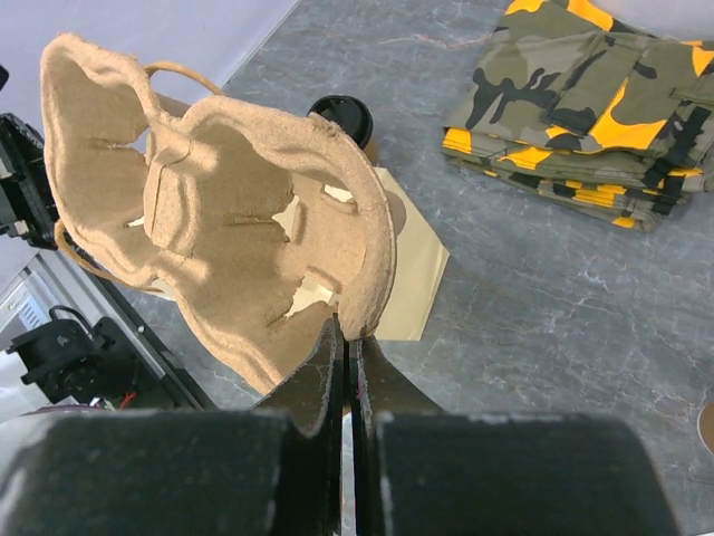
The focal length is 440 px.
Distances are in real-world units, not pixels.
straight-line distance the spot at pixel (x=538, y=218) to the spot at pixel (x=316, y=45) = 455 millimetres
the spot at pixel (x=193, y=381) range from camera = 583 millimetres
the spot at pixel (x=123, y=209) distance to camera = 230 millimetres
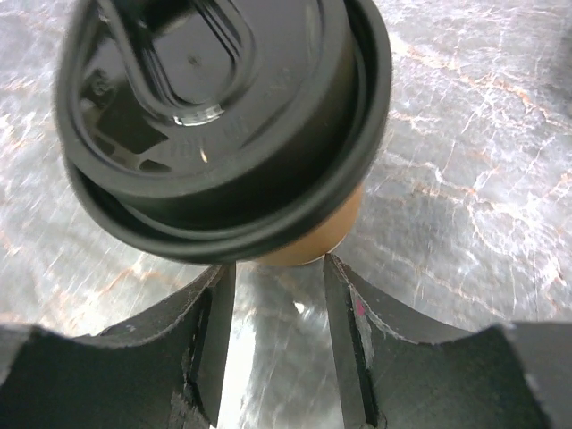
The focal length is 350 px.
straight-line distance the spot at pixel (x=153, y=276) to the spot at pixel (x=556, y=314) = 179 millimetres
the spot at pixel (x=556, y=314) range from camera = 132 millimetres
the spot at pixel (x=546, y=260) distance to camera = 138 millimetres
